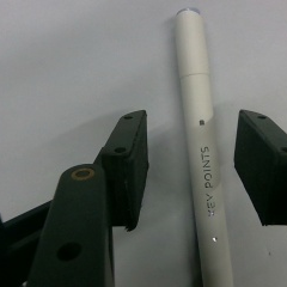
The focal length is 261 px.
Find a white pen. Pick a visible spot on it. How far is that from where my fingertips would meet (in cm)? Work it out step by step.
Where the fingertips would meet: pixel (185, 132), depth: about 10.8 cm
White pen: pixel (202, 149), depth: about 11.0 cm
Ahead = object depth - fingertip depth = 11.0 - 10.8 = 0.2 cm
Right of the fingertips: about 0.7 cm
Down from the fingertips: about 0.7 cm
Straight-line distance = sqrt(ahead^2 + right^2 + down^2) = sqrt(0.2^2 + 0.7^2 + 0.7^2) = 1.0 cm
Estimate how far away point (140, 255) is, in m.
0.118
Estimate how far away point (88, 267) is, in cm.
4.6
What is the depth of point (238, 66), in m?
0.121
